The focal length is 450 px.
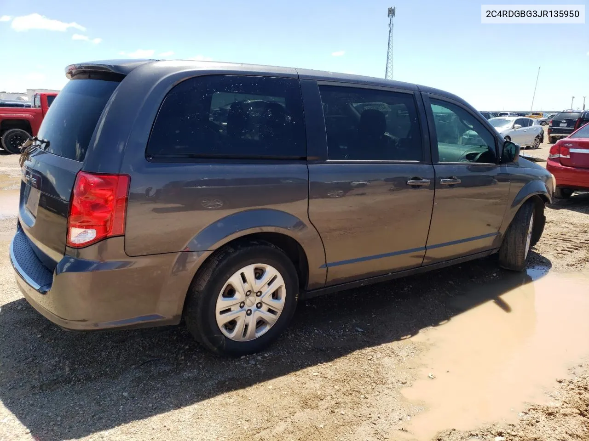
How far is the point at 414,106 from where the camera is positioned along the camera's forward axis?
3734 mm

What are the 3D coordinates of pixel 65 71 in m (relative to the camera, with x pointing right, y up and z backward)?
(-1.59, 1.04, -3.12)

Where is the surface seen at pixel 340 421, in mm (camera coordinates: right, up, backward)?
(254, -1113, -2482)

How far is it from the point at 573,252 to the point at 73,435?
223 inches

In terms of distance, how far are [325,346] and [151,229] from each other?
1536 millimetres

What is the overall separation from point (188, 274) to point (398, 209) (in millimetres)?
1703

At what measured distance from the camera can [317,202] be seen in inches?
120

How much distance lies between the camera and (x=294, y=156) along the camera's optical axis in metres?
2.99

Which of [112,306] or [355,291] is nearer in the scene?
[112,306]

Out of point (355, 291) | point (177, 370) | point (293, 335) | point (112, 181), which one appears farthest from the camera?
point (355, 291)

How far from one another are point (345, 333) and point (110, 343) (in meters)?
1.70

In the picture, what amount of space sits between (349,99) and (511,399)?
2.28 m

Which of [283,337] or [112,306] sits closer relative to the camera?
[112,306]

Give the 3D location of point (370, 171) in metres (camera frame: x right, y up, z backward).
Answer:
(0.56, 0.36, -3.31)

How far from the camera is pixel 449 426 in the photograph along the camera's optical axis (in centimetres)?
250

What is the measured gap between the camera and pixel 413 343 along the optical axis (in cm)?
336

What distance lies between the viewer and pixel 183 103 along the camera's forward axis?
263 centimetres

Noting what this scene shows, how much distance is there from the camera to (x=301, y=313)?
12.2 ft

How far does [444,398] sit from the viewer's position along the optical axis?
108 inches

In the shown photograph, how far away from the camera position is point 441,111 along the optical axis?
155 inches

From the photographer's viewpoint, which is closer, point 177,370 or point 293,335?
point 177,370

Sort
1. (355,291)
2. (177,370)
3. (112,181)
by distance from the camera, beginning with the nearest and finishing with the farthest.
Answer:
(112,181), (177,370), (355,291)

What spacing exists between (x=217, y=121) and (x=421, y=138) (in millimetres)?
1805
